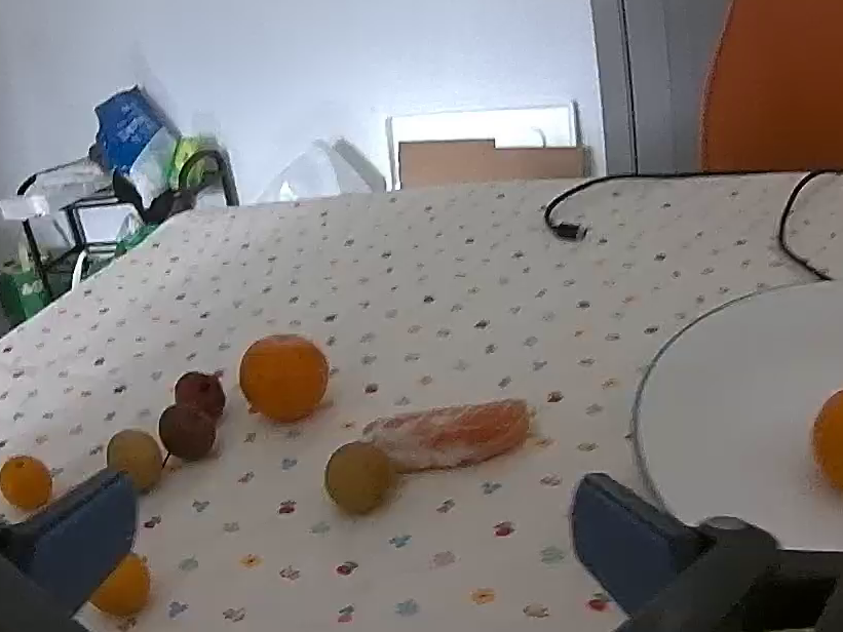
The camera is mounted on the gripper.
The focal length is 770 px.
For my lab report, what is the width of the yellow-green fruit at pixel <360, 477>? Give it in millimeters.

26

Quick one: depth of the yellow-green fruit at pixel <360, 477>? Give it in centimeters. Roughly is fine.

28

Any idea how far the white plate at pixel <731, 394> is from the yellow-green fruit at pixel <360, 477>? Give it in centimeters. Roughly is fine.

15

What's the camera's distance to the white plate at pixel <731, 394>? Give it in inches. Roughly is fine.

11

